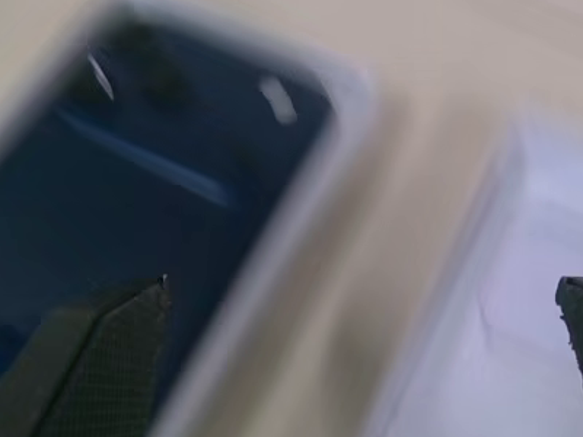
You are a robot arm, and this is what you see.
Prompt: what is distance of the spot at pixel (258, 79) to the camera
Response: about 17.8 cm

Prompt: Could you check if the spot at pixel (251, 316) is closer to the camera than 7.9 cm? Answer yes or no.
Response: no

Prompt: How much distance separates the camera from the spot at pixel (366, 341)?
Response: about 14.7 cm

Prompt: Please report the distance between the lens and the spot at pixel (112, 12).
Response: about 19.6 cm

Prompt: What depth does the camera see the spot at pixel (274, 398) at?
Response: about 14.3 cm

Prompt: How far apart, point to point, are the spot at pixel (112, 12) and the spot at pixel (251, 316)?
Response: about 11.5 cm

